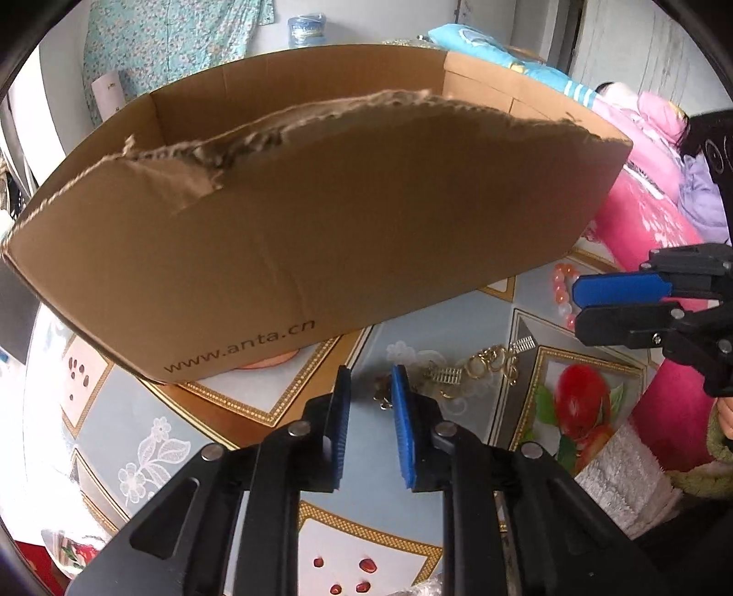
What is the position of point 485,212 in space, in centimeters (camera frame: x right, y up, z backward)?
(4.9, 3.9, -10.3)

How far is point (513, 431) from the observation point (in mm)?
119

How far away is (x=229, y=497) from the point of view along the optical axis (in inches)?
2.30

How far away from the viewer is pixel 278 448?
2.77 inches

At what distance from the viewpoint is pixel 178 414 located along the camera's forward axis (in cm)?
11.6

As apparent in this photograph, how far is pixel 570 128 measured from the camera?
7.2 centimetres

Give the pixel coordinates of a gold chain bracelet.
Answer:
(463, 372)

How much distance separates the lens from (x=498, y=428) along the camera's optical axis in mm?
121

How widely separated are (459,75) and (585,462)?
0.339 m

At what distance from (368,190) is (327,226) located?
0.016 metres

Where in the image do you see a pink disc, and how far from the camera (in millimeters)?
(270, 362), 136 millimeters

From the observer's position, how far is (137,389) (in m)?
0.120

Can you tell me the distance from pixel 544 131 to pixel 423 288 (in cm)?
9.2

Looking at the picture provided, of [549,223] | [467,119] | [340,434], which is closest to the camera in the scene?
[467,119]

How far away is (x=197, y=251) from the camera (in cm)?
6.7

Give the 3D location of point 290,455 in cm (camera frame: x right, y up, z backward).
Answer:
(-2.1, -4.1, -6.9)

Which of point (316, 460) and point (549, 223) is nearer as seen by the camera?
point (316, 460)

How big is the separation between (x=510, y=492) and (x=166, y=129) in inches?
12.75

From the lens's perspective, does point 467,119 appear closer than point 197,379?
Yes

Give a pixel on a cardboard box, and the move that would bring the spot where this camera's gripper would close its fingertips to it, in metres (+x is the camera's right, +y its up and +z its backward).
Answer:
(321, 229), offset (-0.013, 0.058, 0.050)
